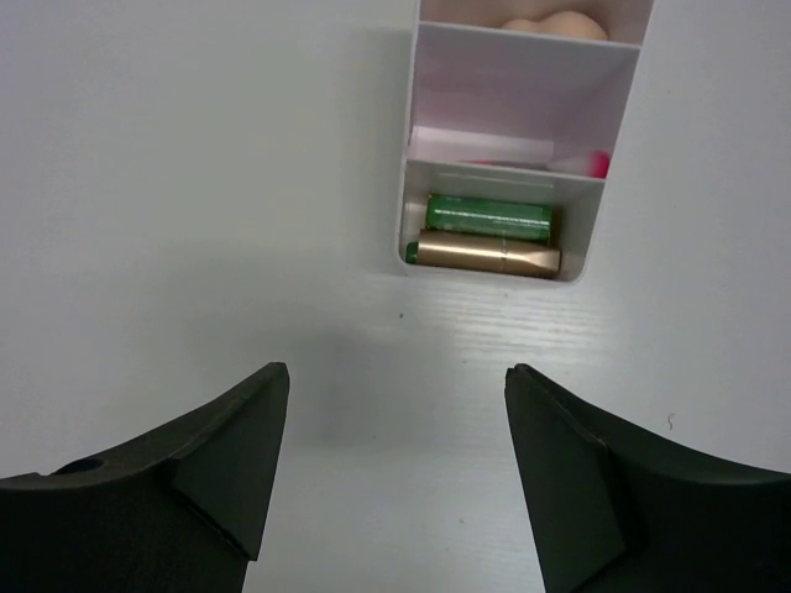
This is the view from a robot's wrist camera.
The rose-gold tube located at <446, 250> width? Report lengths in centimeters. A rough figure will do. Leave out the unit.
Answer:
2
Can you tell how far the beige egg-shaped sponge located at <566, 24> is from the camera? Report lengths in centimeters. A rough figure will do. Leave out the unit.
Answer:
24
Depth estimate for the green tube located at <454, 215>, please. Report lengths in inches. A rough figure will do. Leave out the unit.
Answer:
11
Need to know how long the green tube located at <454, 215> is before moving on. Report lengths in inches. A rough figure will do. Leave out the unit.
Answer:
3
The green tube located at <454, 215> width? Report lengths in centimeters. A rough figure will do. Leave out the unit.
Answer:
2
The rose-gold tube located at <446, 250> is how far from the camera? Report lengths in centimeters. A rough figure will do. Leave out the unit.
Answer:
27
